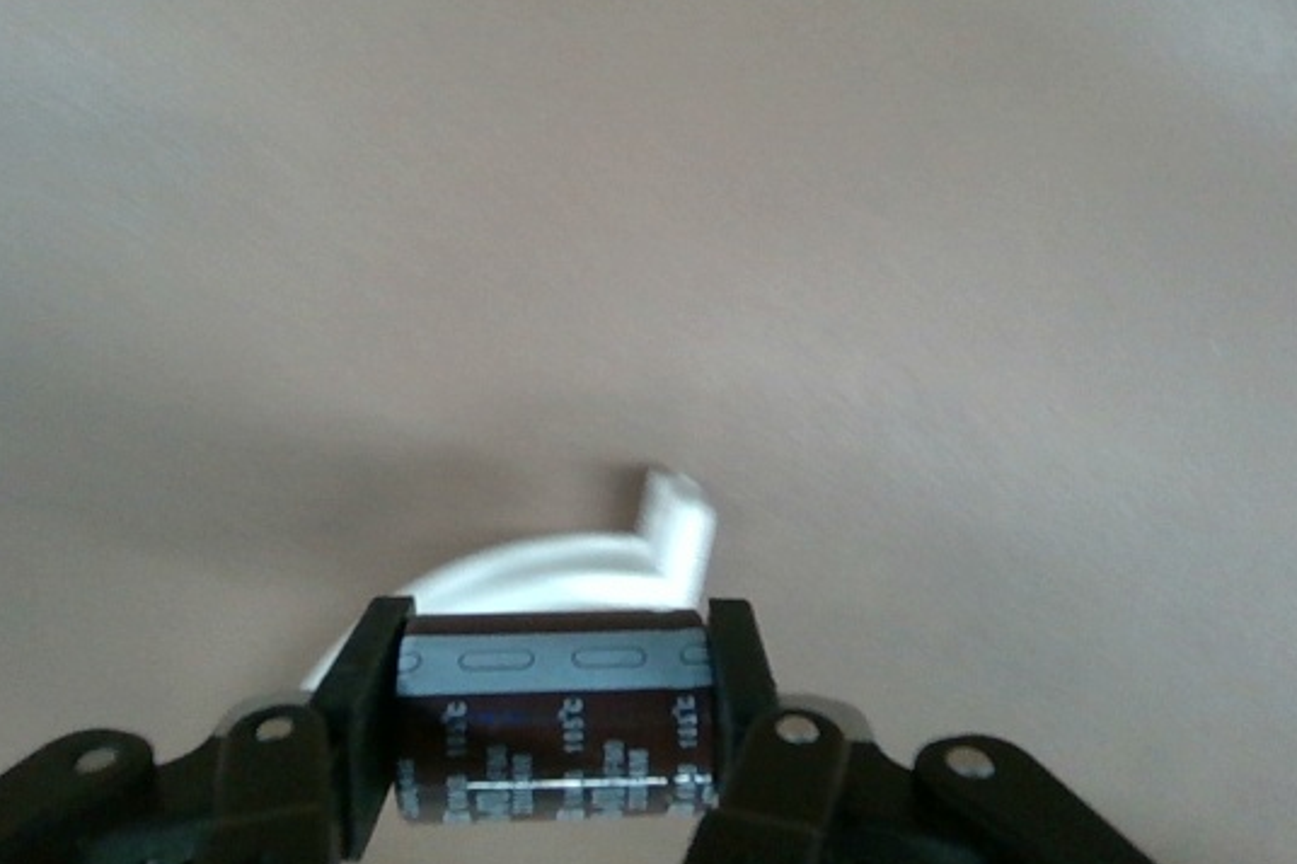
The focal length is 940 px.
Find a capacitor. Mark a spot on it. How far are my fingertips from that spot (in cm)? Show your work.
Where the fingertips would meet: at (558, 682), depth ≈ 16.4 cm
Capacitor: at (565, 715), depth ≈ 13.5 cm
Forward = object depth − fingertip depth = 13.5 − 16.4 = -2.9 cm
Right of the fingertips ≈ 0.3 cm
Down from the fingertips ≈ -0.6 cm
Distance = √(forward² + right² + down²) = √((-2.9)² + 0.3² + (-0.6)²) = 3.0 cm
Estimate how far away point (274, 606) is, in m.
0.218
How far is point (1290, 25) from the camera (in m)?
0.261
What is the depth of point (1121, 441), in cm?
25.4
